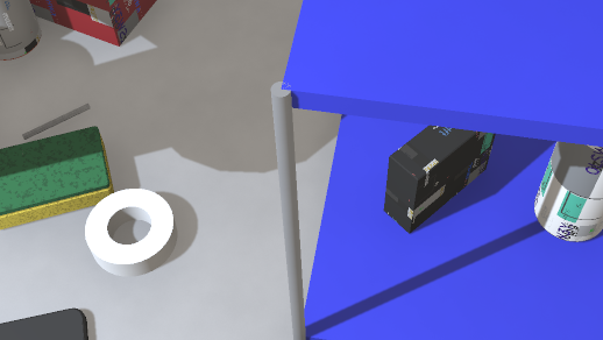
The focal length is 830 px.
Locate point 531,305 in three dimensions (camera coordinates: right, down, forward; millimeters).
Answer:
(160, 94, 575)

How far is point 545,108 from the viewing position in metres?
0.342

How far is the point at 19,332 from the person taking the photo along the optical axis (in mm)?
580

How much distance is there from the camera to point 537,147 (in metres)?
0.650

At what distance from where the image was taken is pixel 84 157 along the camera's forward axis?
0.641 m

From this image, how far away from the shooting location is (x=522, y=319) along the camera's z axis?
570mm

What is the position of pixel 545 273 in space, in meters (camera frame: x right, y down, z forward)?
(0.174, 0.074, 0.589)

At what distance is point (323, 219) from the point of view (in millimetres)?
619

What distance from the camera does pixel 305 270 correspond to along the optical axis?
60.9cm

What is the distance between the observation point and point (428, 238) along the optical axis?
0.608 m

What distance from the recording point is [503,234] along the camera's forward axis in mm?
607
